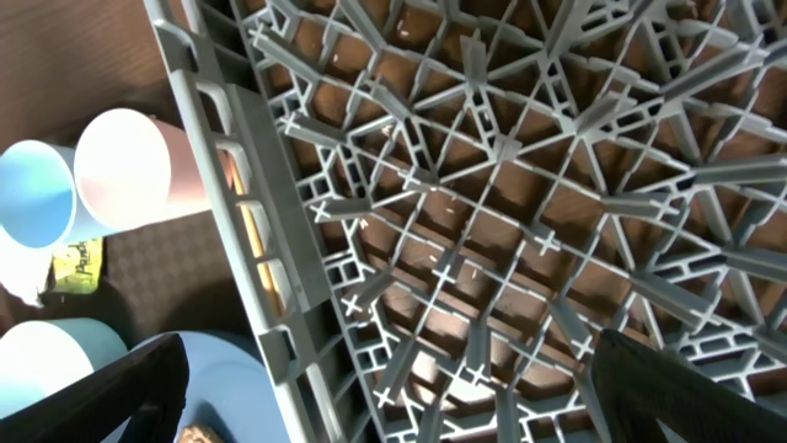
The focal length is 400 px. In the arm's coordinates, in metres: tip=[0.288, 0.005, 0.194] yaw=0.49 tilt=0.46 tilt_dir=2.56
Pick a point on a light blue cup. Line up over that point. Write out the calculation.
Light blue cup: at (47, 219)
Going straight down, the gripper lands at: (447, 274)
Offset right in the image ≈ -0.300 m
Offset up in the image ≈ 0.026 m
Image right, in the arm's axes = (cos(yaw), sin(yaw)) = (cos(0.49), sin(0.49)) = (0.882, 0.471)
Image up, in the arm's axes = (-sin(yaw), cos(yaw)) = (-0.471, 0.882)
Move = offset right × image right + offset up × image up = -0.300 × (0.882, 0.471) + 0.026 × (-0.471, 0.882) = (-0.277, -0.118) m
New position = tip + move = (0.288, 0.005) + (-0.277, -0.118) = (0.011, -0.113) m
Length of the move = √((-0.277)² + (-0.118)²) = 0.301 m
Lined up to begin with (within 0.02 m)? 0.301 ≥ 0.02, so no
